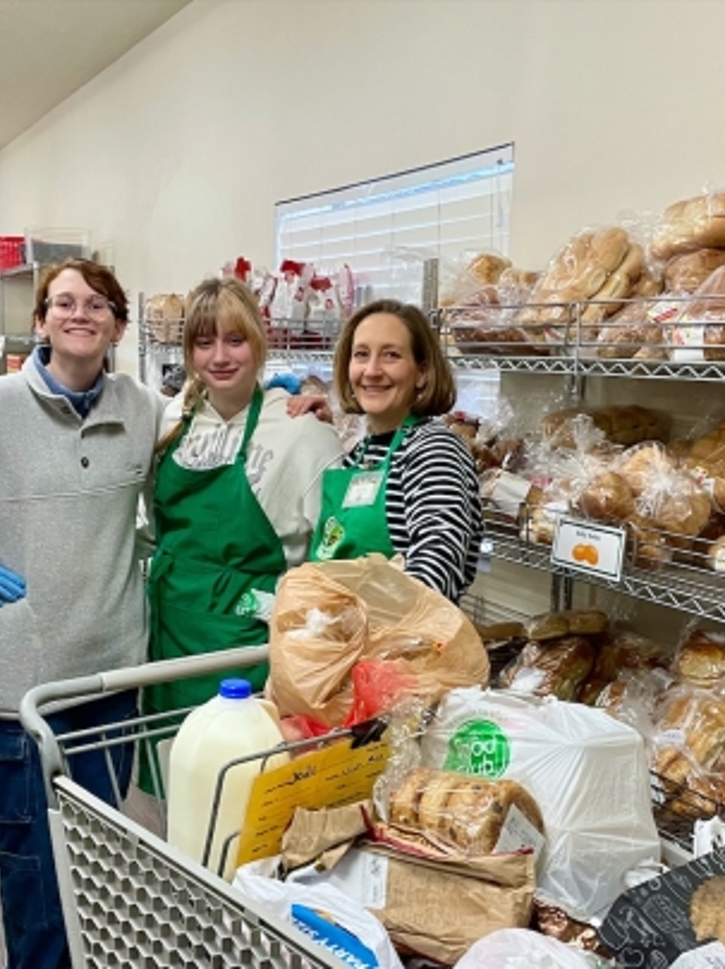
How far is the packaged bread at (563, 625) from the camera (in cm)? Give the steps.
Opposite edges: (527, 629), (610, 622)
Actual span ≈ 16.5 cm
Apparent span = √((610 − 527)² + (629 − 622)²) = 83 px
Focal length ≈ 990 px
Distance from the camera = focal length × actual span / apparent span = 990 × 16.5 / 83 = 196.8 cm
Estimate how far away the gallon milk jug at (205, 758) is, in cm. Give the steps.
Opposite edges: (247, 681), (184, 853)
Actual span ≈ 18.6 cm
Apparent span = √((247 − 184)² + (853 − 681)²) = 183 px
Distance from the camera = focal length × actual span / apparent span = 990 × 18.6 / 183 = 100.6 cm
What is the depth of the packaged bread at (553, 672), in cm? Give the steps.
Opposite edges: (502, 671), (591, 670)
Actual span ≈ 16.9 cm
Apparent span = √((591 − 502)² + (671 − 670)²) = 89 px
Distance from the camera = focal length × actual span / apparent span = 990 × 16.9 / 89 = 188.0 cm
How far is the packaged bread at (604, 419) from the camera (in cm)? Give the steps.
Opposite edges: (541, 425), (671, 425)
Actual span ≈ 25.7 cm
Apparent span = 671 − 541 = 130 px
Distance from the camera = focal length × actual span / apparent span = 990 × 25.7 / 130 = 195.7 cm
